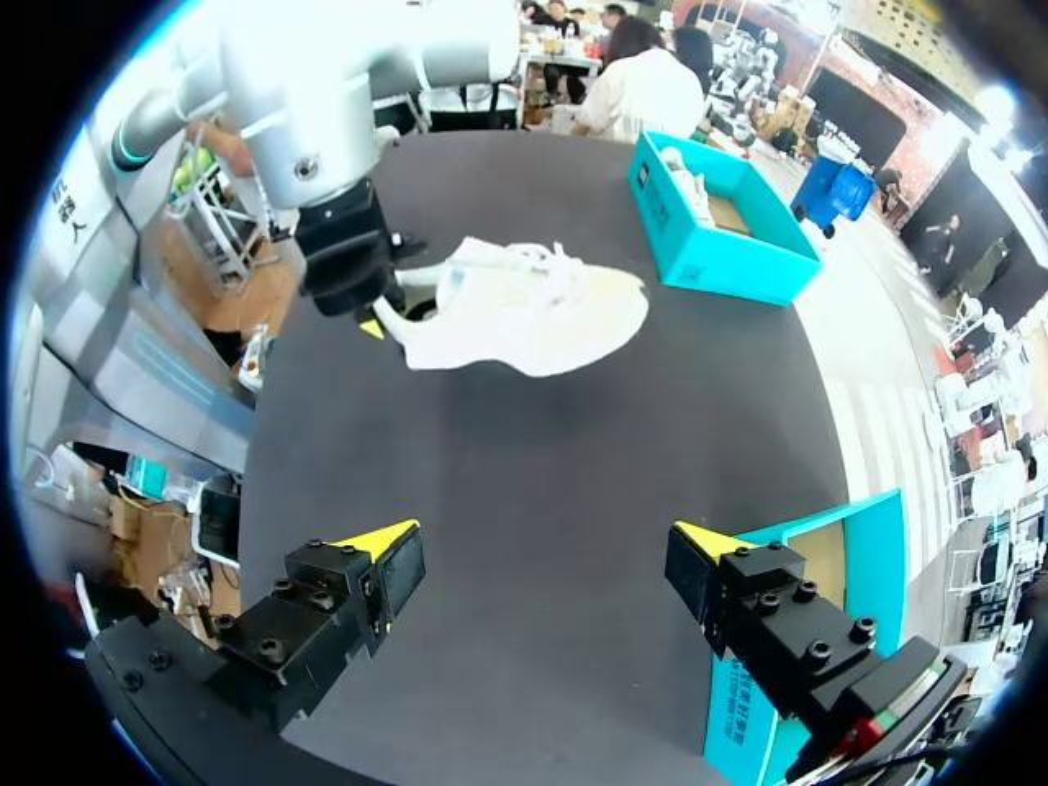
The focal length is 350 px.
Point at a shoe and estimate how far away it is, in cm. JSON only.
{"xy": [524, 308], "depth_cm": 31.1}
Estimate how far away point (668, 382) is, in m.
0.467
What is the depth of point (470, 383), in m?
0.436
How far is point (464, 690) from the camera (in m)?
0.289
